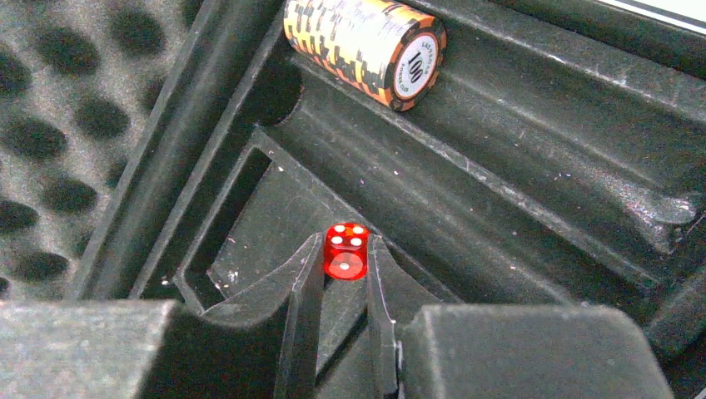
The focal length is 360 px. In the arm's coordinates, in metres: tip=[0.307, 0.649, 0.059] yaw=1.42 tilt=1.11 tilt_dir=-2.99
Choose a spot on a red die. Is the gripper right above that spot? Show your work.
Red die: at (346, 234)
Where the gripper would land: (345, 243)
Error right in the picture ≈ 0.002 m
Error up in the picture ≈ 0.003 m
Picture right, in the arm's axes = (cos(yaw), sin(yaw)) = (cos(1.42), sin(1.42)) = (0.150, 0.989)
Picture up, in the arm's axes = (-sin(yaw), cos(yaw)) = (-0.989, 0.150)
Move = error right × picture right + error up × picture up = 0.002 × (0.150, 0.989) + 0.003 × (-0.989, 0.150) = (-0.003, 0.002) m
New position = tip + move = (0.307, 0.649) + (-0.003, 0.002) = (0.304, 0.651) m
Length of the move = √((-0.003)² + 0.002²) = 0.004 m
Lined up (within 0.02 m)? 0.004 < 0.02, so yes
